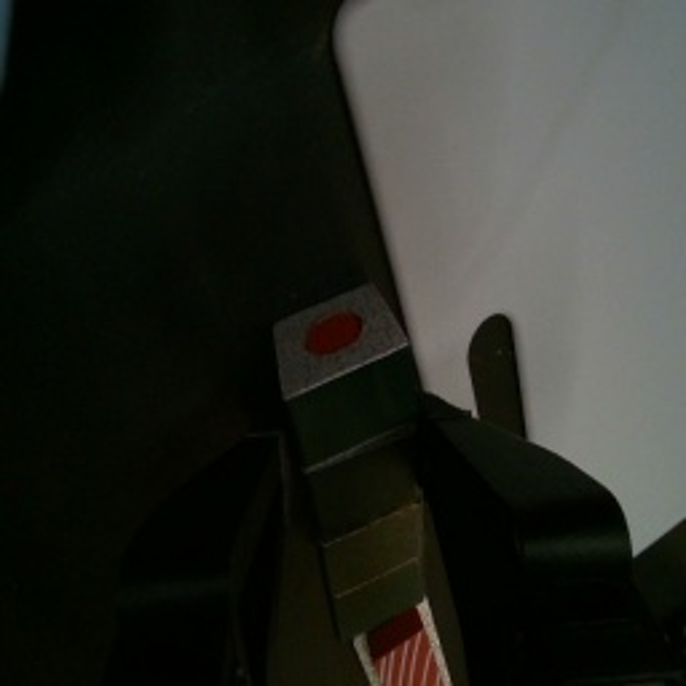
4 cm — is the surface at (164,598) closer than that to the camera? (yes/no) No.
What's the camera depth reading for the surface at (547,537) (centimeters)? 7.3
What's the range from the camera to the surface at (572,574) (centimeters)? 7.3
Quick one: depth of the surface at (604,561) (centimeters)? 7.3
